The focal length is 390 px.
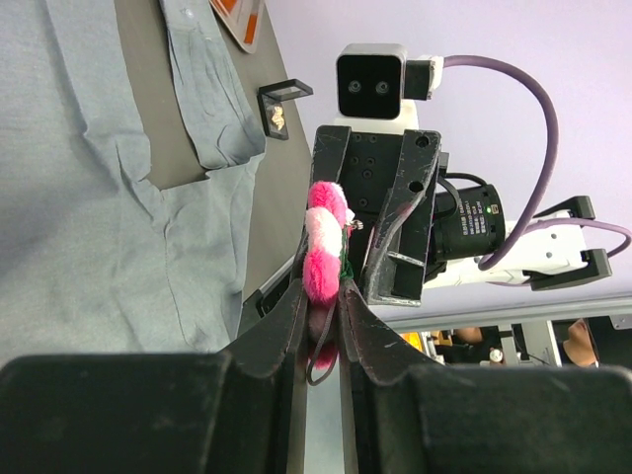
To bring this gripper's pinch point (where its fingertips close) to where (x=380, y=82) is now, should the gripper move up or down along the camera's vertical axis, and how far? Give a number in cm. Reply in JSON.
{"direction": "up", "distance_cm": 11.7}

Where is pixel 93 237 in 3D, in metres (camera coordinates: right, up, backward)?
(-0.180, 0.000, -0.303)

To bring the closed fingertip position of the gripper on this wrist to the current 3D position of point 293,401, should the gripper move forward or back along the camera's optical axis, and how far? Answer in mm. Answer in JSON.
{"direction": "back", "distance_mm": 73}

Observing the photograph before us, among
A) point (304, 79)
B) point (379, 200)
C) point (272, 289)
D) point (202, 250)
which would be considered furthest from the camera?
point (304, 79)

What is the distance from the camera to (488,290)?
81.5cm

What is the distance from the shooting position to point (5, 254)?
25.4 centimetres

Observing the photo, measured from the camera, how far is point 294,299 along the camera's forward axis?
0.118 meters

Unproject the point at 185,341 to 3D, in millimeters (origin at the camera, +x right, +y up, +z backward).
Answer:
(-139, -106, -394)

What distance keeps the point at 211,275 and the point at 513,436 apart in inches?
17.08

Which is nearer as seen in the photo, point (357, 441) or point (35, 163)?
point (357, 441)

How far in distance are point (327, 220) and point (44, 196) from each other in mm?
265

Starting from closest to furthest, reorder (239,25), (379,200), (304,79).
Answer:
1. (379,200)
2. (239,25)
3. (304,79)

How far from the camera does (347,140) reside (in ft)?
0.760

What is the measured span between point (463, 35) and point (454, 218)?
1.736 feet

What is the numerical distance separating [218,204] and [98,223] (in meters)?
0.178

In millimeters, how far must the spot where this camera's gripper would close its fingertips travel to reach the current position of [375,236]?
42

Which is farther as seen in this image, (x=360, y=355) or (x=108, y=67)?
(x=108, y=67)

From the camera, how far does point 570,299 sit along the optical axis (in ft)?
2.562

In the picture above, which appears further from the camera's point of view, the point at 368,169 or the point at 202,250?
the point at 202,250

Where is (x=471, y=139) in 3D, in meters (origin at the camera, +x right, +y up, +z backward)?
(0.283, 0.184, -0.722)

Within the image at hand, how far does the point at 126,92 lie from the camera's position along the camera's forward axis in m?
0.380

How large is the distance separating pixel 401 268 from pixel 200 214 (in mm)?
289

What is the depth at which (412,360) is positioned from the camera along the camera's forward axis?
0.073 meters

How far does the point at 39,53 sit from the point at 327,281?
0.334 metres

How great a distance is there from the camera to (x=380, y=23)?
0.702 metres

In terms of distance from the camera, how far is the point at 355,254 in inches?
9.07

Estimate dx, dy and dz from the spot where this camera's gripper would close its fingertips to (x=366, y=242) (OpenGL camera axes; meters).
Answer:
(0.026, 0.016, -0.081)
